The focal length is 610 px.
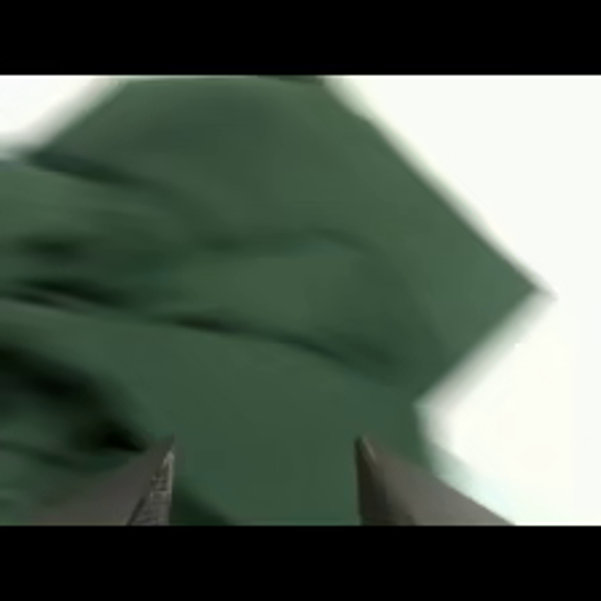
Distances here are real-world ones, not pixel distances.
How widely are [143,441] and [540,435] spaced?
8.59 inches

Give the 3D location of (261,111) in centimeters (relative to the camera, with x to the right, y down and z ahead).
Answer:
(0.1, -12.9, 35.4)

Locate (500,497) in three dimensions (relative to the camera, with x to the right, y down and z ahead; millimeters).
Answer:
(133, 91, 343)

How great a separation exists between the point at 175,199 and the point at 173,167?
0.77 inches

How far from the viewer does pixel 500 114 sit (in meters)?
0.335

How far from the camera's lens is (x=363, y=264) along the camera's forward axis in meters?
0.350

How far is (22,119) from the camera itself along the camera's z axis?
37.3 centimetres

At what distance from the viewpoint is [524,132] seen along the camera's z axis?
333 mm

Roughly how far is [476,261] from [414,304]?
0.040 m

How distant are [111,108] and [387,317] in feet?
0.671

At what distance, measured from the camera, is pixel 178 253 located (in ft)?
1.180

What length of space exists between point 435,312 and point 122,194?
0.193 meters

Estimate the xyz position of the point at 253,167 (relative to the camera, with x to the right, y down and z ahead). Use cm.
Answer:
(-0.4, -9.7, 35.5)

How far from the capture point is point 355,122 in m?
0.347

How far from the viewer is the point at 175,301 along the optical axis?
1.164 feet

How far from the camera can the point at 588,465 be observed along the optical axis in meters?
0.336

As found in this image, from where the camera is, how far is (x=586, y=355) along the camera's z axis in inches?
13.10

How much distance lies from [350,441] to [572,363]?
0.127 m
